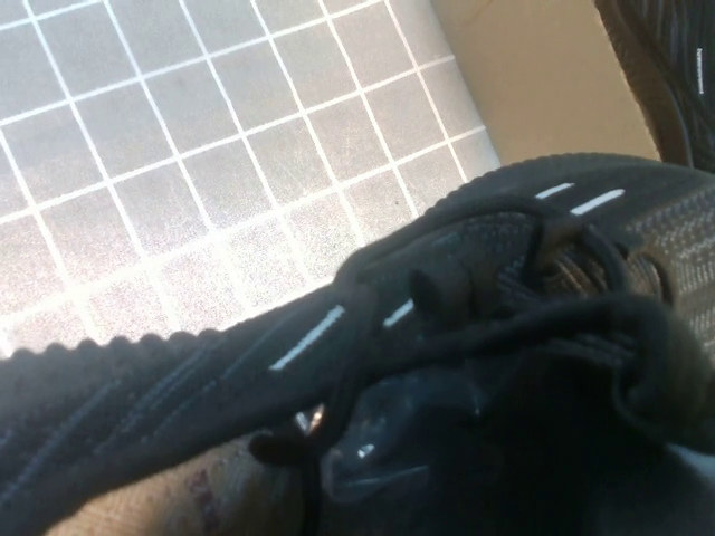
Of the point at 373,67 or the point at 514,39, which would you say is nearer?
the point at 514,39

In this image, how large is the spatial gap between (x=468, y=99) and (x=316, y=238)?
0.446ft

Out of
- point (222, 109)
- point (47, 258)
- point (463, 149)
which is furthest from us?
point (463, 149)

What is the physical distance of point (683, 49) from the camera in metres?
0.400

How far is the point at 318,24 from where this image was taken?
0.405 m

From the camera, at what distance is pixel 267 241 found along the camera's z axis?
379 millimetres

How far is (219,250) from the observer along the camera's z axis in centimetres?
37.1

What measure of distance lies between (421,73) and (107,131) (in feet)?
0.623

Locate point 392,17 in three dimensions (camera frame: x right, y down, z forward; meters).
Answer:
(0.028, -0.160, 0.419)

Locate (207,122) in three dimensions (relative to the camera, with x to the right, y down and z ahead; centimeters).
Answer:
(-7.9, -8.6, 37.8)

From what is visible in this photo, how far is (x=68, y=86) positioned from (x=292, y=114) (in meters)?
0.120

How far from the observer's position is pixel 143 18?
0.376 metres

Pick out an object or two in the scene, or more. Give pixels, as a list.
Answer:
- shoe [469,290]

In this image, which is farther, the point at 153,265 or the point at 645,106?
the point at 645,106

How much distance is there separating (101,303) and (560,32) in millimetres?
268

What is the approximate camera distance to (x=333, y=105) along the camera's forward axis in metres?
0.401

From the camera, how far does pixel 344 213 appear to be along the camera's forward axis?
0.395m

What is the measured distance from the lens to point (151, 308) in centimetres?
35.7
